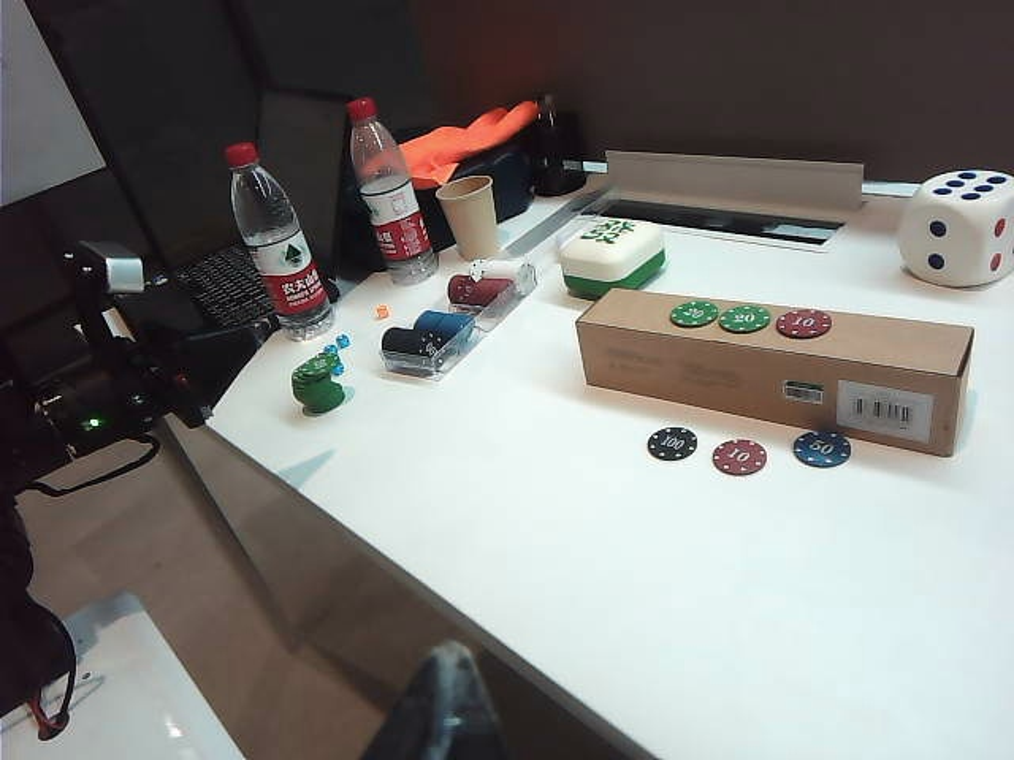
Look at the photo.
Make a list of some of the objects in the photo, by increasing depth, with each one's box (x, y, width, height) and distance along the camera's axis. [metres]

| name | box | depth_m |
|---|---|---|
| brown cardboard box | [577, 288, 396, 168] | 0.487 |
| blue poker chip | [794, 431, 57, 38] | 0.523 |
| red poker chip | [713, 439, 54, 36] | 0.537 |
| red poker chip | [776, 309, 56, 30] | 0.543 |
| green poker chip | [719, 306, 53, 28] | 0.568 |
| black poker chip | [646, 428, 51, 33] | 0.568 |
| green poker chip | [670, 301, 49, 27] | 0.592 |
| large white die | [898, 169, 116, 118] | 0.629 |
| plastic water bottle | [225, 142, 108, 198] | 0.792 |
| plastic water bottle | [347, 98, 90, 187] | 0.905 |
| paper cup | [436, 176, 63, 85] | 0.912 |
| orange glove | [401, 101, 138, 87] | 1.000 |

